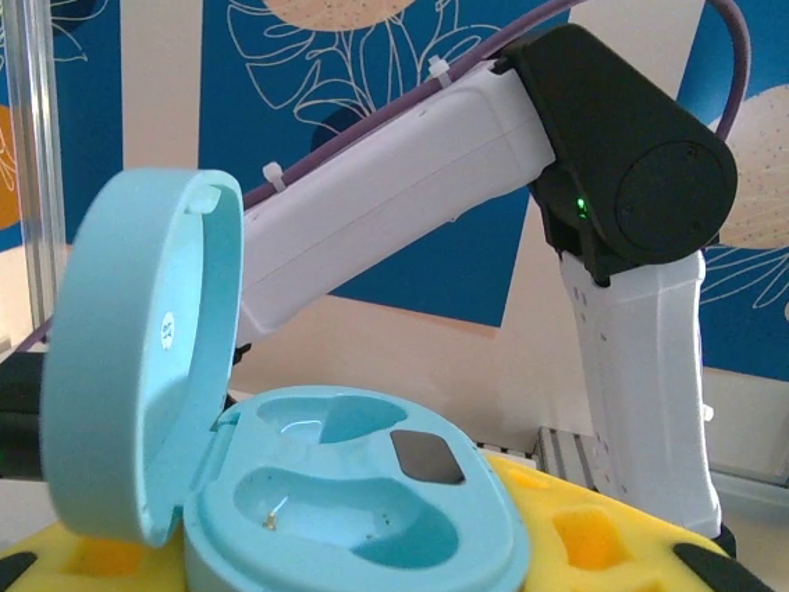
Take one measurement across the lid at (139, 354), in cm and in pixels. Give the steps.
Physical size: about 4.5 cm
Edges: (108, 536), (172, 170)
Size in the image = sqrt((172 - 108)^2 + (536 - 170)^2) = 372 px
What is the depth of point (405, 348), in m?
0.72
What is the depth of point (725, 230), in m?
0.59
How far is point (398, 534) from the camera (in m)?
0.07
